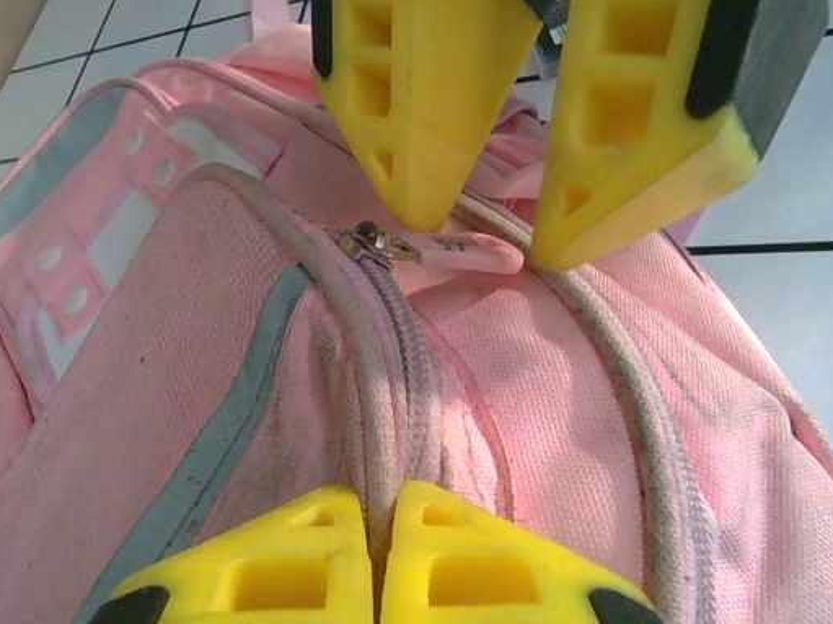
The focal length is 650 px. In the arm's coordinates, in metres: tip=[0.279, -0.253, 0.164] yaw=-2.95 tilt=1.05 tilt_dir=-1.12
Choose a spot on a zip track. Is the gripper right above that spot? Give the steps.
Zip track: pixel (408, 359)
Going straight down, the gripper lands at: (553, 603)
Gap right in the image ≈ 0.007 m, ignoring height (the point only appears left of the landing spot because of the viewpoint)
Gap up in the image ≈ 0.026 m
Image right, in the arm's axes = (cos(yaw), sin(yaw)) = (cos(-2.95), sin(-2.95)) = (-0.982, -0.190)
Image up, in the arm's axes = (-sin(yaw), cos(yaw)) = (0.190, -0.982)
Move = gap right × image right + gap up × image up = 0.007 × (-0.982, -0.190) + 0.026 × (0.190, -0.982) = (-0.002, -0.027) m
New position = tip + move = (0.279, -0.253) + (-0.002, -0.027) = (0.277, -0.280) m
Distance to move = √((-0.002)² + (-0.027)²) = 0.027 m
Lined up (within 0.02 m)? 0.027 ≥ 0.02, so no
